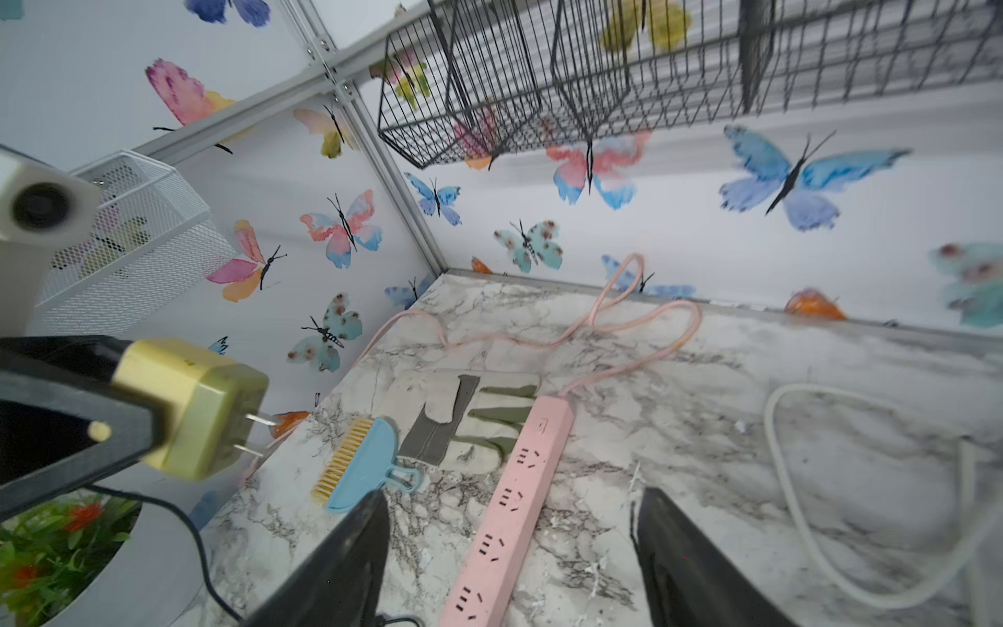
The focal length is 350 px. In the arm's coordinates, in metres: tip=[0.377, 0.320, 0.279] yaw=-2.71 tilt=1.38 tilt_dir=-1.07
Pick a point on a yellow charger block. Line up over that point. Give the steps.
Yellow charger block: pixel (207, 390)
Spot straight below the gripper: below the image
Error right in the image: about -0.109 m
Error up in the image: about 0.043 m
Image right, in the arm's axes = (cos(yaw), sin(yaw)) = (cos(-2.71), sin(-2.71)) = (-0.908, -0.418)
Image up, in the arm's axes = (-sin(yaw), cos(yaw)) = (0.418, -0.908)
Move = error right * image right + error up * image up = -0.109 * (-0.908, -0.418) + 0.043 * (0.418, -0.908) = (0.117, 0.007) m
Goal = tip + move = (0.377, 0.320) + (0.117, 0.007) = (0.494, 0.327) m
Distance to move = sqrt(0.117^2 + 0.007^2) = 0.117 m
Lined up before moving (within 0.02 m)? 0.117 >= 0.02, so no
